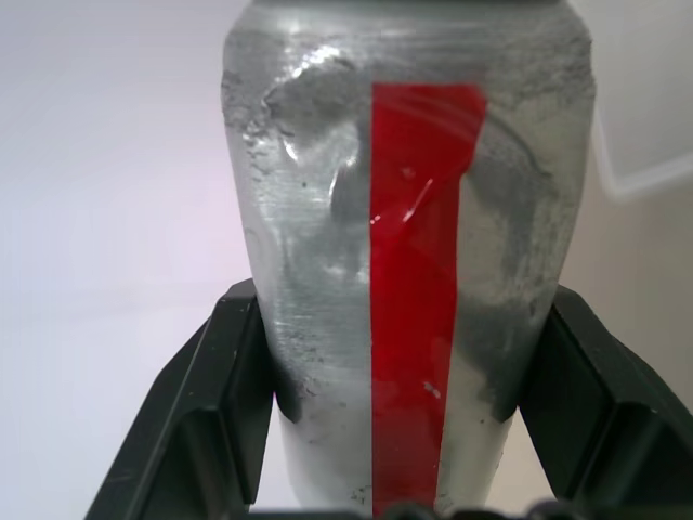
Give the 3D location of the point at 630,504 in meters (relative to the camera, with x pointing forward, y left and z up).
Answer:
(0.062, -0.042, -0.036)

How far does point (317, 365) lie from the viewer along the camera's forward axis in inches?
2.61

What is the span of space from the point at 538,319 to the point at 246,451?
0.169 ft

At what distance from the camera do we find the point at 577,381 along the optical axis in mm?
66

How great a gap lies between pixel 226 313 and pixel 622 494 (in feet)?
0.225

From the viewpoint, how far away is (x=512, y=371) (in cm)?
7.1

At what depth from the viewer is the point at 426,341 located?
0.061 meters

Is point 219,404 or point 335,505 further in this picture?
point 335,505

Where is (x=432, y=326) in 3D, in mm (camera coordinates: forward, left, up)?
(60, -12, -9)

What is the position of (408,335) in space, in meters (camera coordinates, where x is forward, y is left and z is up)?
(0.061, -0.009, -0.010)

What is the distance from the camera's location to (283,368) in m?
0.072

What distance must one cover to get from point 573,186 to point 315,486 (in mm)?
70

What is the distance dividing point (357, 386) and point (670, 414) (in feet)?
0.144

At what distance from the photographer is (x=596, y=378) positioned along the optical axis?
62 millimetres

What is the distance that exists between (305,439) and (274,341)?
0.021 metres

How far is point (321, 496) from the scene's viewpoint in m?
0.083

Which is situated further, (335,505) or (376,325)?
(335,505)

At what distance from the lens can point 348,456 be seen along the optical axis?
74mm

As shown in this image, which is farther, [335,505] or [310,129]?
[335,505]

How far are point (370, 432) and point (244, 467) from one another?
2.1 centimetres

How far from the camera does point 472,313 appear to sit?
0.061m
